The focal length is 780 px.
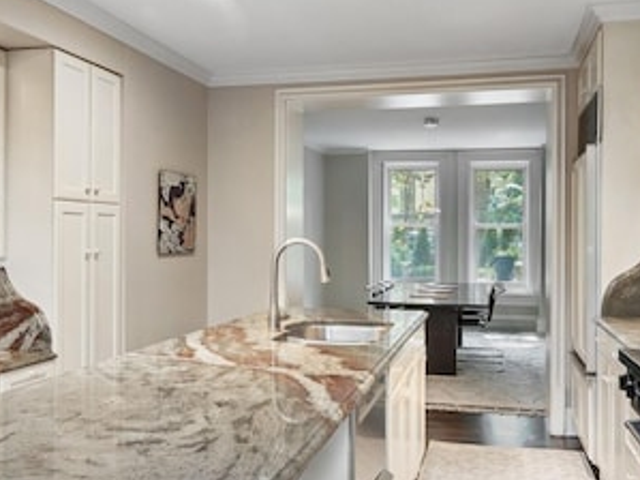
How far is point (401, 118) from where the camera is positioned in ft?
28.2

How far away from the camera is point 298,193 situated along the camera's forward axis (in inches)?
235

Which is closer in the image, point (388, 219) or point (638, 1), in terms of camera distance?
point (638, 1)

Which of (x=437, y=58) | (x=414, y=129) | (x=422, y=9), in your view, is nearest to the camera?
(x=422, y=9)

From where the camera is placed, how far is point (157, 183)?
5027mm

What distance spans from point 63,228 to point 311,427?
2741mm

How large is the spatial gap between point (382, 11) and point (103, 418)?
316cm

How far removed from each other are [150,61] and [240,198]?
49.7 inches

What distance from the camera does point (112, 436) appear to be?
148 cm

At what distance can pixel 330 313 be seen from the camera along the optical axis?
421 cm

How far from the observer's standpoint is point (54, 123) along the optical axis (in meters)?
3.89

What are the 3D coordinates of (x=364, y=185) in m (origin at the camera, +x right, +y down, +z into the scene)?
(0.65, -0.79, 11.74)

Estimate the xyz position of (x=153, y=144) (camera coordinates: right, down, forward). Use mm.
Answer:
(-1062, -599, 4980)

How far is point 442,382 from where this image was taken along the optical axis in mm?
7256

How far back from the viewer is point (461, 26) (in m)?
4.54

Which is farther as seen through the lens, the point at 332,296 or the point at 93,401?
the point at 332,296

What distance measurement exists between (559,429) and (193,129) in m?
3.25

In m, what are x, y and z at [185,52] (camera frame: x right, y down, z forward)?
(-0.88, -1.20, 5.13)

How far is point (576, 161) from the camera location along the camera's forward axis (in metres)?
5.05

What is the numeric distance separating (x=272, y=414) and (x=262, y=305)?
4.10 meters

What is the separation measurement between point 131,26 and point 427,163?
24.8ft

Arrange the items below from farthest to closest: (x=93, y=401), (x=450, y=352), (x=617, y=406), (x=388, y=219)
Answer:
(x=388, y=219) > (x=450, y=352) > (x=617, y=406) > (x=93, y=401)
